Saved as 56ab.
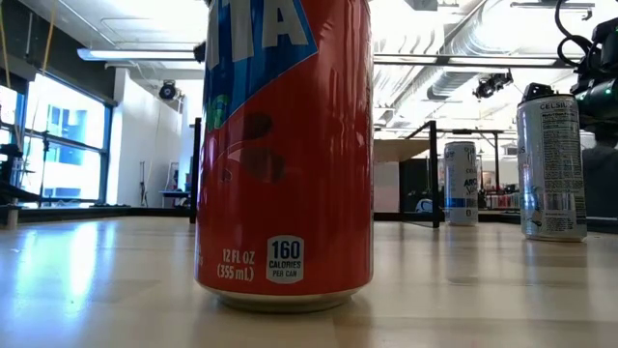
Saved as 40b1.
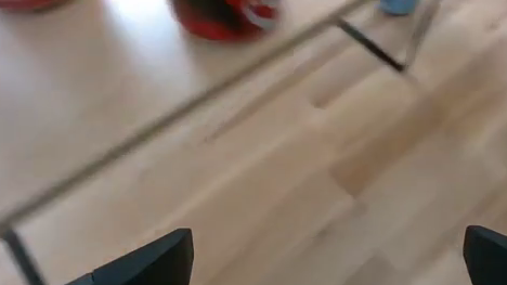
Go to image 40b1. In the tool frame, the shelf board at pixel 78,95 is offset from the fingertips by 12.6 centimeters left, 3.7 centimeters up and 9.3 centimeters forward.
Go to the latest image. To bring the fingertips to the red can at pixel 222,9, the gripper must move 4.7 centimeters left, 7.9 centimeters up and 9.9 centimeters forward.
